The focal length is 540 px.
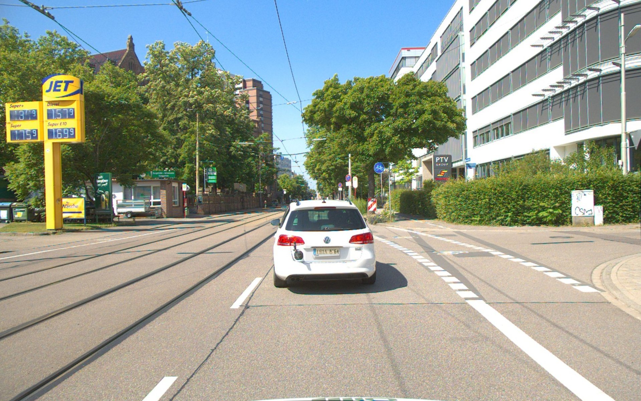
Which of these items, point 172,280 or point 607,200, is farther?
point 607,200

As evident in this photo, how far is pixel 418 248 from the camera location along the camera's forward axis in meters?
15.3

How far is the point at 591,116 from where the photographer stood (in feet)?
96.6

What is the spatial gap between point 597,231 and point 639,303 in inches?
476

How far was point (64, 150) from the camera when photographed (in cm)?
3360

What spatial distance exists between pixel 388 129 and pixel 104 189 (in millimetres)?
19021

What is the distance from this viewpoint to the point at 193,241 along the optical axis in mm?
21233

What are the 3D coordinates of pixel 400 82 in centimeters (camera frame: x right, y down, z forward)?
(469, -680, 3362)

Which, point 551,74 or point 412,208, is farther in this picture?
point 412,208

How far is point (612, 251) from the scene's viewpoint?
13.1 m

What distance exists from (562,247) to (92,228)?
1052 inches

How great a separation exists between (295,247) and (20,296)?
517 centimetres

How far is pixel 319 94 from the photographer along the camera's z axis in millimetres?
36096

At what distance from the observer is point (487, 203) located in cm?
2363

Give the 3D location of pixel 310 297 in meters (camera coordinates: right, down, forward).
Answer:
(-0.24, 1.49, 8.43)

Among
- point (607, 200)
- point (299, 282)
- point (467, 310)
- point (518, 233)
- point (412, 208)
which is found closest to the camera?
point (467, 310)

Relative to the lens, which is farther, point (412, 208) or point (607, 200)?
point (412, 208)

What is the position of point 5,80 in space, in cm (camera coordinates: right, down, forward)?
(-2858, -996, 4804)

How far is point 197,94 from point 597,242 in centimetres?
6374

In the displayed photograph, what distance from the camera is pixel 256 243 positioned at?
62.9 ft

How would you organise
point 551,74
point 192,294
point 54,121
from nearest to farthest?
point 192,294
point 54,121
point 551,74

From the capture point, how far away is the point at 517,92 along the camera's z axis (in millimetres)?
40076

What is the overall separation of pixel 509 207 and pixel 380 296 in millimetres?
16397
